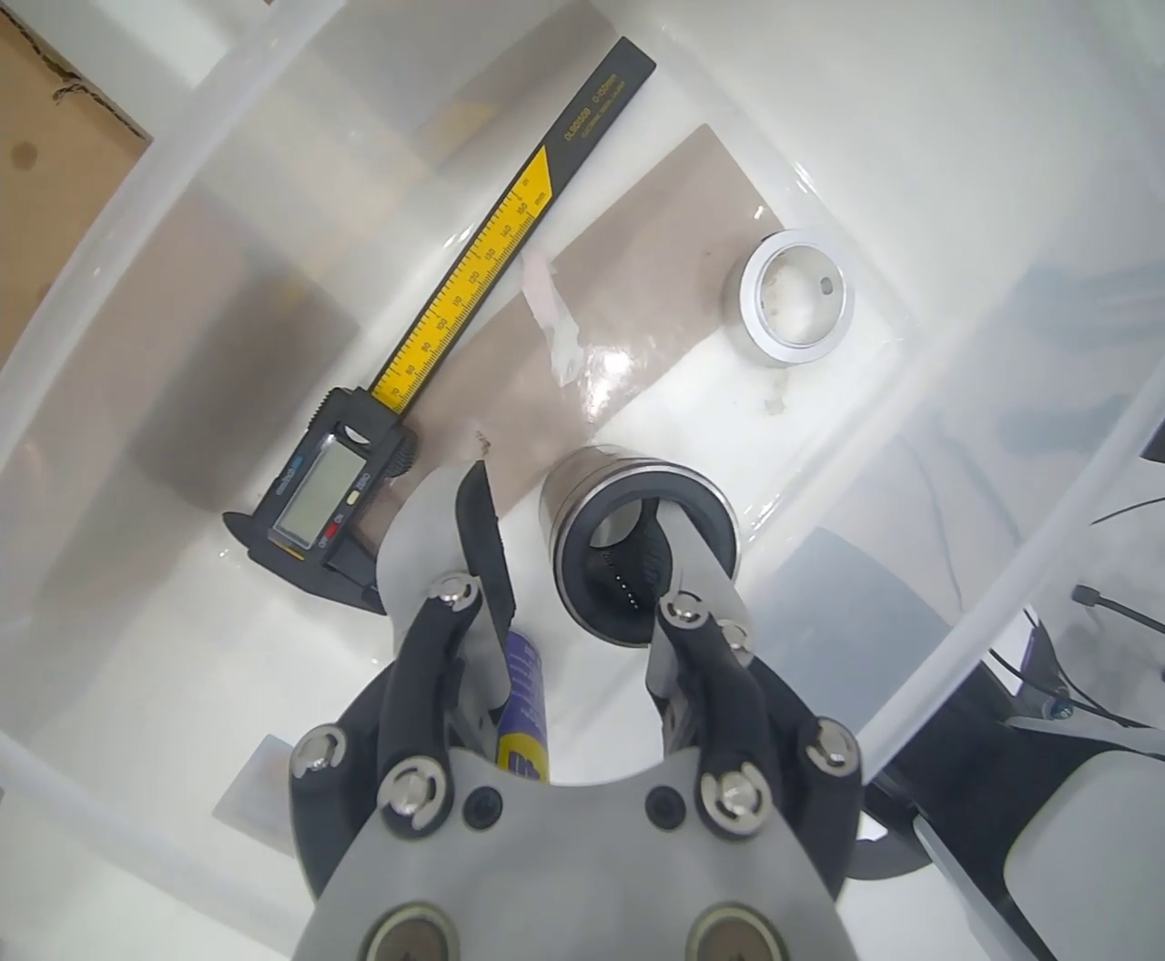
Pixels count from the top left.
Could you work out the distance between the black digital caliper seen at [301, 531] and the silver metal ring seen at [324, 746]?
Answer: 11 cm
